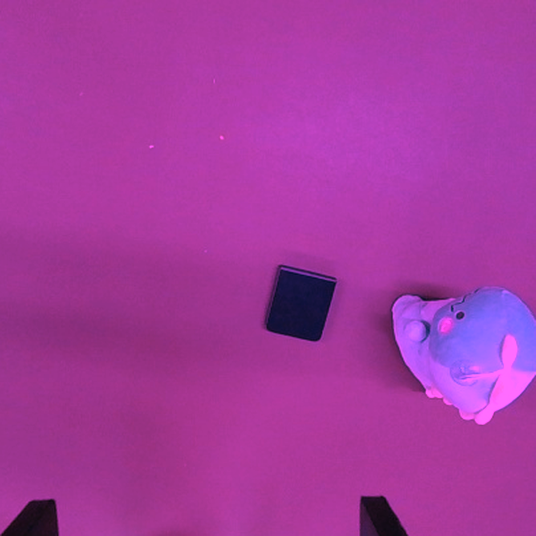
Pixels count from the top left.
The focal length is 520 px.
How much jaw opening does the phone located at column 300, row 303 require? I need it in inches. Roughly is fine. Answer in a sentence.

The phone located at column 300, row 303 is approximately 3 in in width.

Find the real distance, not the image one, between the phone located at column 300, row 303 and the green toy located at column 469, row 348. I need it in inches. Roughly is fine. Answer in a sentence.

The actual distance between the phone located at column 300, row 303 and the green toy located at column 469, row 348 is close to 9 in.

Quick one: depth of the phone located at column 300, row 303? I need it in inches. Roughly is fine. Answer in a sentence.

In this image, the depth of the phone located at column 300, row 303 is roughly 25 in.

